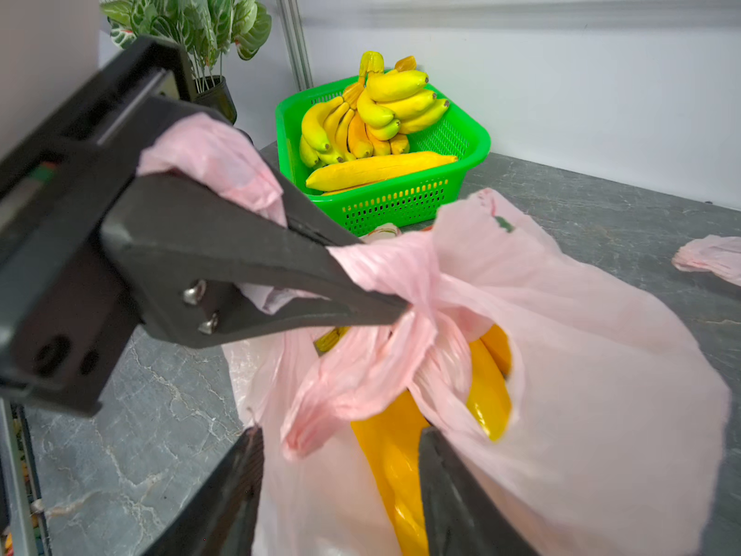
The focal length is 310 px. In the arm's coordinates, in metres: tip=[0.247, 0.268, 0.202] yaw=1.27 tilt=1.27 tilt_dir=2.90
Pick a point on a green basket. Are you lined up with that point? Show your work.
Green basket: at (402, 201)
Going straight down, the gripper lands at: (387, 545)
Gap right in the image: about 0.057 m
Gap up in the image: about 0.307 m
Image right, in the arm's axes = (cos(yaw), sin(yaw)) = (cos(1.27), sin(1.27)) = (0.296, 0.955)
Image up, in the arm's axes = (-sin(yaw), cos(yaw)) = (-0.955, 0.296)
Move = gap right * image right + gap up * image up = 0.057 * (0.296, 0.955) + 0.307 * (-0.955, 0.296) = (-0.276, 0.145) m
Goal = tip + move = (0.247, 0.268) + (-0.276, 0.145) = (-0.029, 0.413) m
Distance to move = sqrt((-0.276)^2 + 0.145^2) = 0.312 m
Lined up (within 0.02 m)? 0.312 >= 0.02, so no
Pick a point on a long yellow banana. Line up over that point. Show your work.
Long yellow banana: at (365, 170)
Going straight down, the gripper lands at: (387, 545)
Gap right in the image: about 0.015 m (measured in the arm's xy plane; from this camera angle, the point appears left of the landing spot)
Gap up in the image: about 0.360 m
Image right, in the arm's axes = (cos(yaw), sin(yaw)) = (cos(1.27), sin(1.27)) = (0.296, 0.955)
Image up, in the arm's axes = (-sin(yaw), cos(yaw)) = (-0.955, 0.296)
Move = gap right * image right + gap up * image up = 0.015 * (0.296, 0.955) + 0.360 * (-0.955, 0.296) = (-0.339, 0.121) m
Goal = tip + move = (0.247, 0.268) + (-0.339, 0.121) = (-0.092, 0.389) m
Distance to move = sqrt((-0.339)^2 + 0.121^2) = 0.360 m
Lined up before the move (within 0.02 m)? 0.360 >= 0.02, so no
